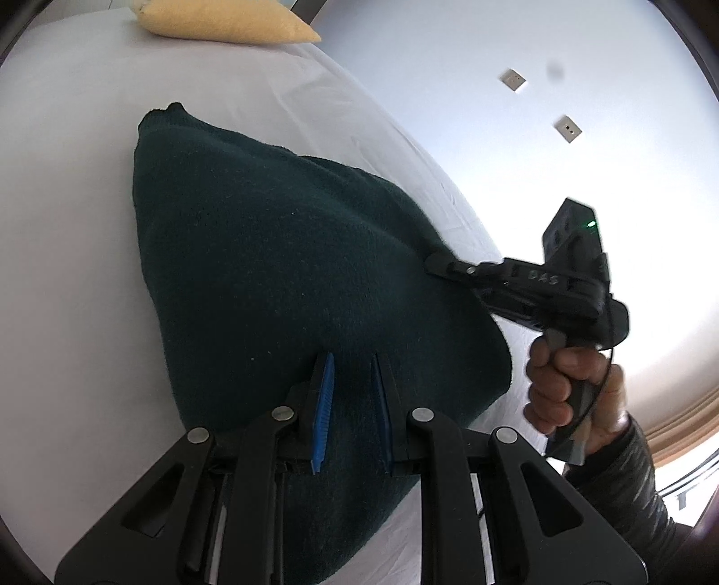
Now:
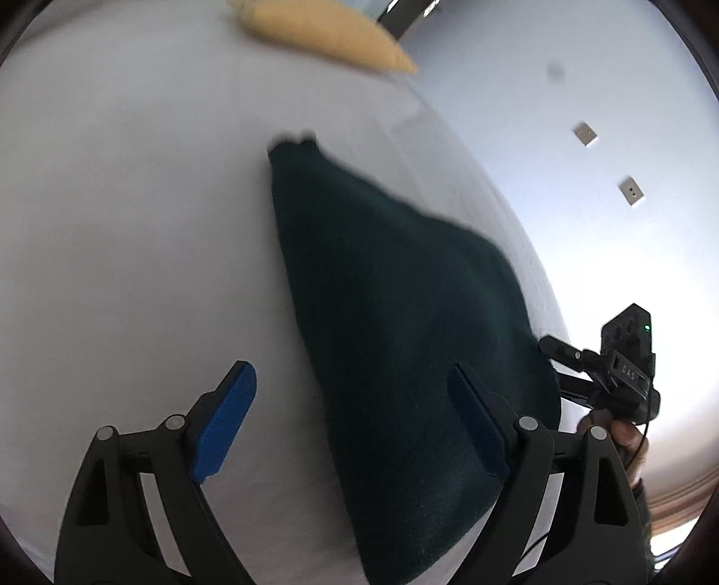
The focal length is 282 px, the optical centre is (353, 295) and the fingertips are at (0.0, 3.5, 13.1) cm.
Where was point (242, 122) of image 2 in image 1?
[123, 111]
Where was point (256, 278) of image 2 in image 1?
[115, 253]
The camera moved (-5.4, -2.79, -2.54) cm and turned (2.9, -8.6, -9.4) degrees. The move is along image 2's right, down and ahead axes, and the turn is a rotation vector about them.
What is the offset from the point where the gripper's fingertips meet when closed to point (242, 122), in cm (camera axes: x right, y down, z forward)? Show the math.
Same point in image 1: (123, 111)
Lens distortion: too large to triangulate
Depth by eye ~ 21.9 cm
Right of the camera ~ -10.8 cm
Down from the camera ~ -16.7 cm
From the fingertips = (right, down, depth) - fingertips = (-10.8, -16.7, 21.9) - (0.0, 3.5, 13.1) = (-10.8, -20.2, 8.8) cm
Between the fingers? no
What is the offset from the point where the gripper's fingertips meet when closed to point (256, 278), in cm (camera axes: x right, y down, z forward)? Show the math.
Same point in image 1: (115, 253)
Lens distortion: too large to triangulate
Depth by eye ~ 16.4 cm
Right of the camera ~ -5.9 cm
Down from the camera ~ -1.0 cm
From the fingertips = (right, down, depth) - fingertips = (-5.9, -1.0, 16.4) - (0.0, 3.5, 13.1) = (-5.9, -4.5, 3.3) cm
Between the fingers? no
